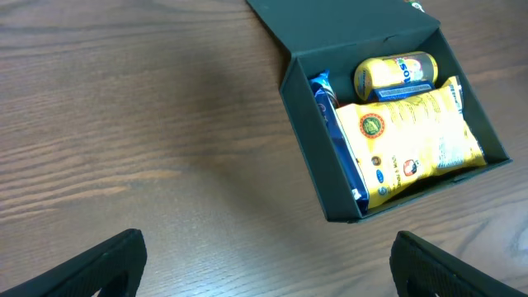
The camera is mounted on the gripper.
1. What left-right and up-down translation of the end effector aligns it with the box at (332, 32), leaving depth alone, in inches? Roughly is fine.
3 in to the right; 2 in up
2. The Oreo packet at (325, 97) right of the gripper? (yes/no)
yes
